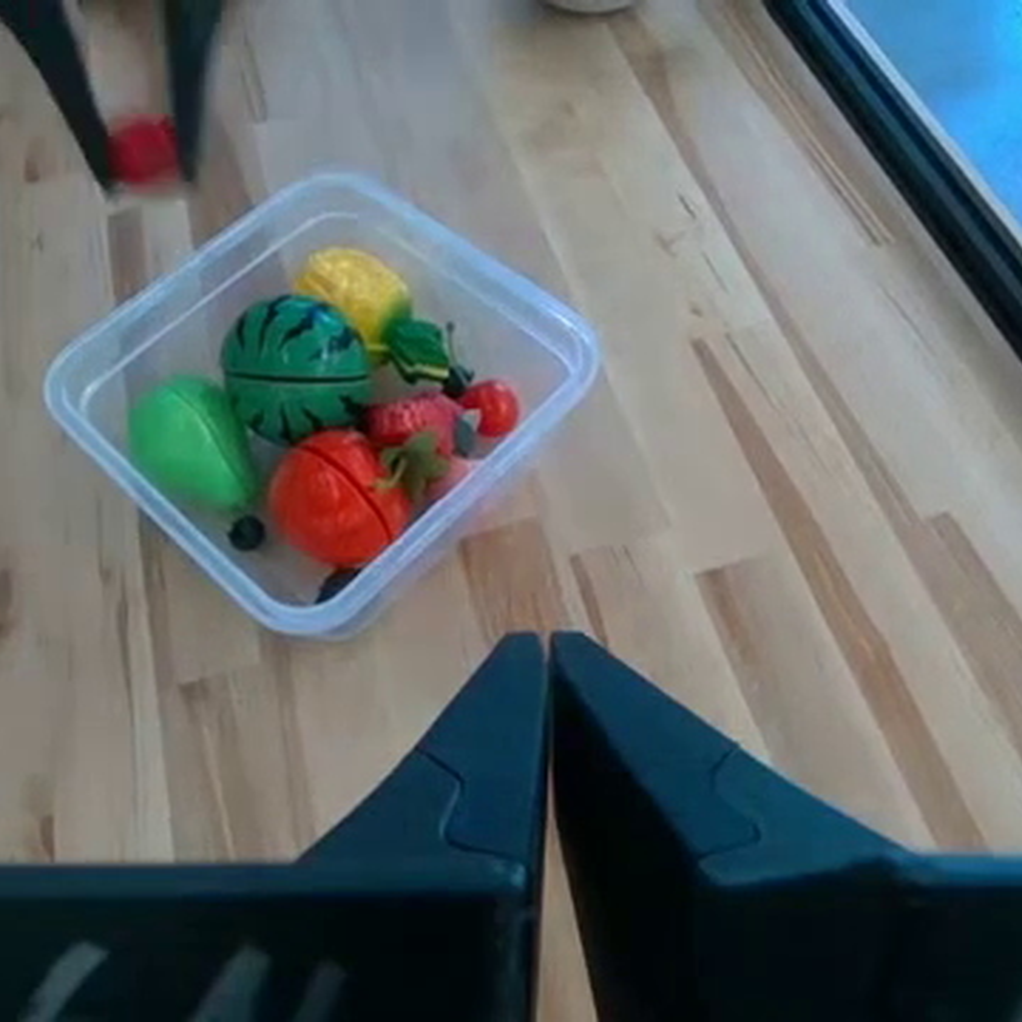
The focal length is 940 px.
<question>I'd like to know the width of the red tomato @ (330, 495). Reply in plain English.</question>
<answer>The true width of the red tomato @ (330, 495) is 5.0 cm.</answer>
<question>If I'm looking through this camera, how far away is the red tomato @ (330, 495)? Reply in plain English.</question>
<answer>From the lens, the red tomato @ (330, 495) is about 35.1 cm away.</answer>
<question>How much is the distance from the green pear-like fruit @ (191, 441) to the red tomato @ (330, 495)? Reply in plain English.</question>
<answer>The 3D distance between the green pear-like fruit @ (191, 441) and the red tomato @ (330, 495) comes to 6.8 cm.</answer>
